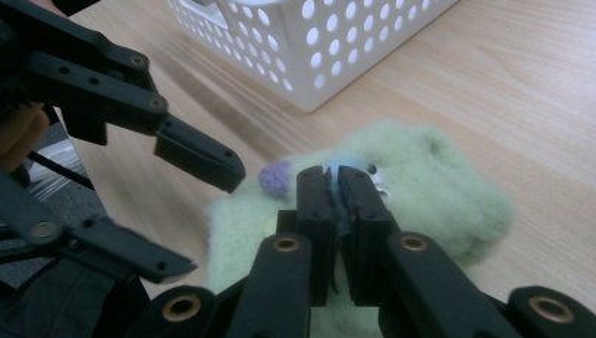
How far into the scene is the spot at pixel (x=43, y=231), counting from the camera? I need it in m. approx. 0.096 m
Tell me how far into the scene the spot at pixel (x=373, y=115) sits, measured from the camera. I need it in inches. approx. 8.0 in
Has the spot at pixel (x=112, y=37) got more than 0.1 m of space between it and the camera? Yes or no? yes
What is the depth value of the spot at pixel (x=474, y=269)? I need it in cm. approx. 12.6 cm
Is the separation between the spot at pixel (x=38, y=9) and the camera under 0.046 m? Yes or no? no
